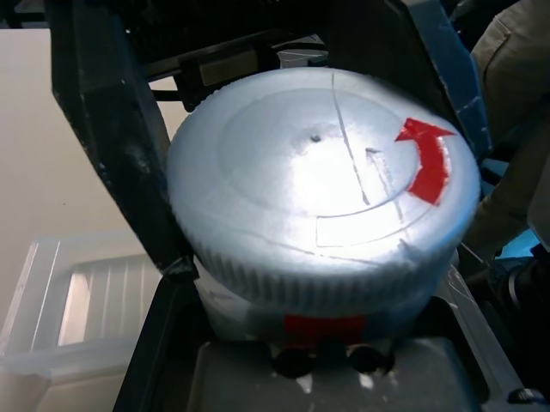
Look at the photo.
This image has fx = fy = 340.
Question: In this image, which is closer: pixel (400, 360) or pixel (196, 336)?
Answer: pixel (400, 360)

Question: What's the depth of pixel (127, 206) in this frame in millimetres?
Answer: approx. 69 mm

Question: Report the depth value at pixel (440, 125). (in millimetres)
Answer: approx. 72 mm

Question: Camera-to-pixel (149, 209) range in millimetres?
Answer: approx. 69 mm

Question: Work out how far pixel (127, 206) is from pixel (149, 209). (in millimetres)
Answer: approx. 5 mm

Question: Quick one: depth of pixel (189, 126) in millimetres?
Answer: approx. 75 mm

